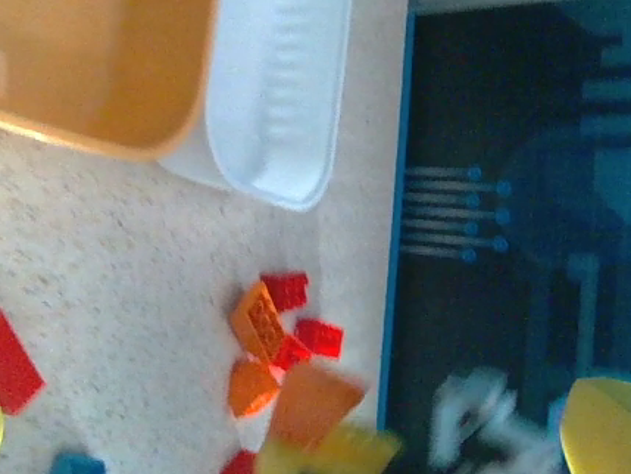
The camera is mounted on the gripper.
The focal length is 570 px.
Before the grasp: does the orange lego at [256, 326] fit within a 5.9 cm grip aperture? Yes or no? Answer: yes
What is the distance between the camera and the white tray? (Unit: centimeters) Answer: 45.6 cm
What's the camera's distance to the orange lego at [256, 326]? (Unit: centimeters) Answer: 44.4 cm
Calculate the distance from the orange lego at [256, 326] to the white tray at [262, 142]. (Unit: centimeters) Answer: 14.4 cm
